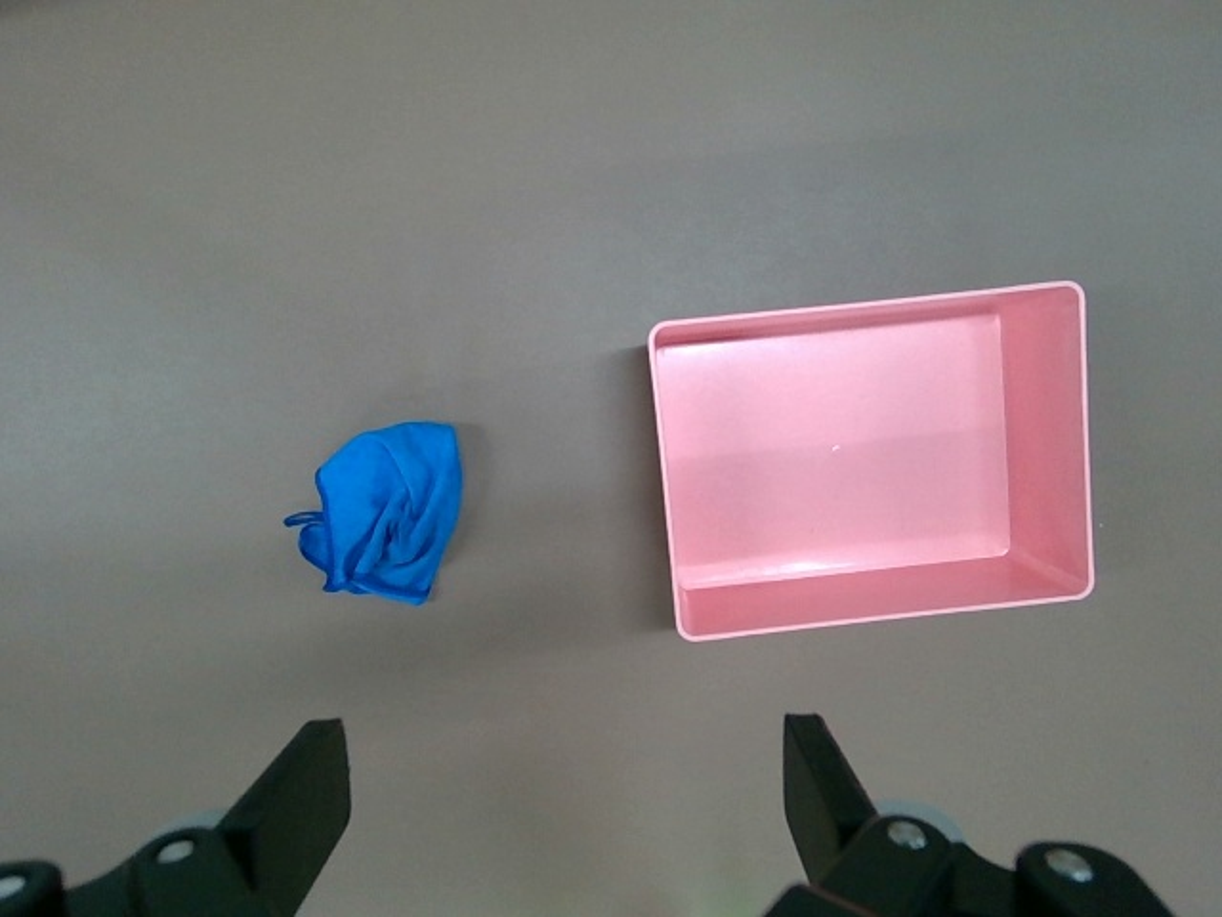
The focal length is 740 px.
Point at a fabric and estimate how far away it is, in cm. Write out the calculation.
Pixel: (379, 533)
Edge pixels: (360, 592), (385, 428)
Apparent size = √((385 - 360)² + (592 - 428)²) = 166 px
Real size ≈ 14.0 cm
Distance from the camera = focal length × real size / apparent size = 740 × 14.0 / 166 = 62.4 cm
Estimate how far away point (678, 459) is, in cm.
64.2
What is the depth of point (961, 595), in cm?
58.8
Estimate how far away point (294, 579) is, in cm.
65.9
